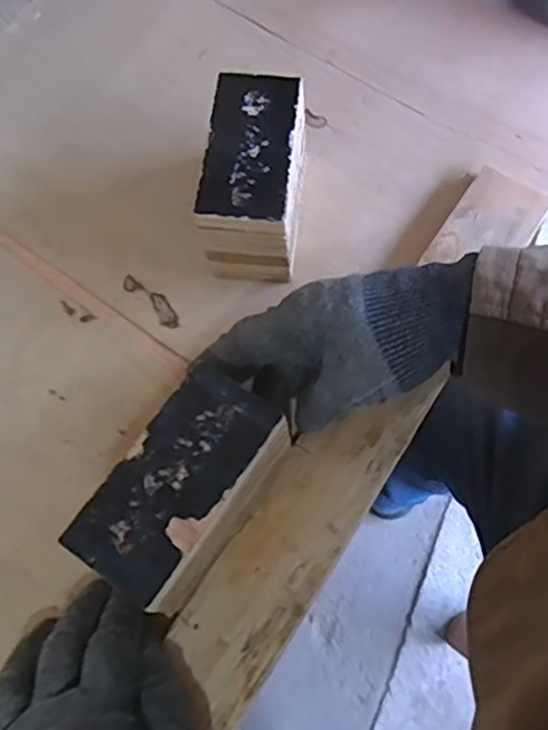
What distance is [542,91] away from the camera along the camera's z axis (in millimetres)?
524

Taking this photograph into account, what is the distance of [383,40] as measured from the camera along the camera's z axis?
0.555 m

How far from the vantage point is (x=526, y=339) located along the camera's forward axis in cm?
32.2

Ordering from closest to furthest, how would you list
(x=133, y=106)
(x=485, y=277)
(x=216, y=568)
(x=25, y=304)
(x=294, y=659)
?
1. (x=485, y=277)
2. (x=216, y=568)
3. (x=25, y=304)
4. (x=133, y=106)
5. (x=294, y=659)

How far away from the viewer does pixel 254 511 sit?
411 millimetres

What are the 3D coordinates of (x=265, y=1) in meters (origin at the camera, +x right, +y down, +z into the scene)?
(-0.008, -0.337, 0.577)

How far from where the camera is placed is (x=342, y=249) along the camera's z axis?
19.58 inches

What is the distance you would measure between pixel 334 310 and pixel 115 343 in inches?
7.62

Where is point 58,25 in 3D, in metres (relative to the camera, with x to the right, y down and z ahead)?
(-0.194, -0.307, 0.573)

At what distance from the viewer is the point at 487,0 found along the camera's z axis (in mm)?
553

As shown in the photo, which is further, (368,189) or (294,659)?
(294,659)

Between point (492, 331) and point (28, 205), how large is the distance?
1.236ft

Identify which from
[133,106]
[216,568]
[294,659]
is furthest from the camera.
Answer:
[294,659]

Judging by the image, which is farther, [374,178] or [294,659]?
[294,659]

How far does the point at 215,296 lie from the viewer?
48.3 cm

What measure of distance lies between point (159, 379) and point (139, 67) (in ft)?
0.951

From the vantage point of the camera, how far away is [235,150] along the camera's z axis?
0.421m

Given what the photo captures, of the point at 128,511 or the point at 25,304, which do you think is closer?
the point at 128,511

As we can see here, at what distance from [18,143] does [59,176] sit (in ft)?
0.153

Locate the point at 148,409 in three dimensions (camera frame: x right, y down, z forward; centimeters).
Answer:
(-8.6, 3.0, 45.8)

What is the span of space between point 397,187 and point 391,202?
0.016 metres

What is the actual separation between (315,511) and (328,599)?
2.077ft

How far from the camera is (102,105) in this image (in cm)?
54.5
